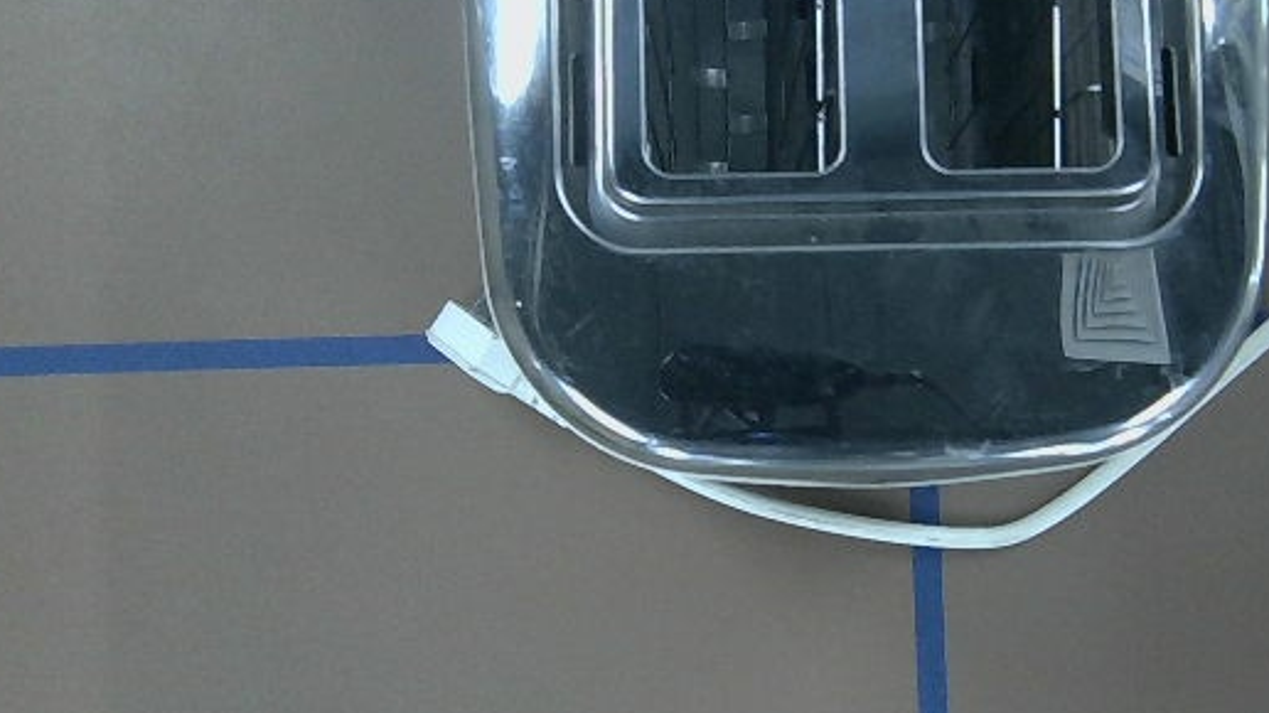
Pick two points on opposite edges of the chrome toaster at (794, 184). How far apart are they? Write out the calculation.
Physical span ≈ 15.3 cm
Endpoints: (478, 184), (1267, 184)
Apparent span = 1267 - 478 = 789 px
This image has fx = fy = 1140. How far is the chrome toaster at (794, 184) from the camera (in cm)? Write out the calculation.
Distance = focal length * physical span / apparent span = 1140 * 15.3 / 789 = 22.1 cm
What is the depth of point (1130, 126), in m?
0.222
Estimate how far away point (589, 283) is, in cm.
21.7
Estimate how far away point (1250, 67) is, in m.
0.223
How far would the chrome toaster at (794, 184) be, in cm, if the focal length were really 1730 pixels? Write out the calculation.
Distance = focal length * physical span / apparent span = 1730 * 15.3 / 789 = 33.5 cm
